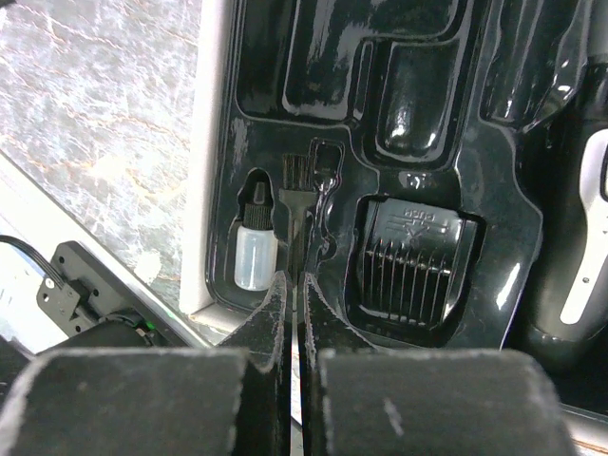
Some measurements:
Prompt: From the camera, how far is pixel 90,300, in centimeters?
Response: It's roughly 28.6 centimeters from the lens.

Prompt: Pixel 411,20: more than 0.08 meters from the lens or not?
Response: yes

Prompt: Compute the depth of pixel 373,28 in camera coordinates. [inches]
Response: I'd say 7.4 inches.

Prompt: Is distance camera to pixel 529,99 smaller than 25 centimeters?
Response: yes

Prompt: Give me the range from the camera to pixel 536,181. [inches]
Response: The depth is 5.6 inches.

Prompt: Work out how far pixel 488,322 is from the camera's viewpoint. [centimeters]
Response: Depth: 15.1 centimeters.

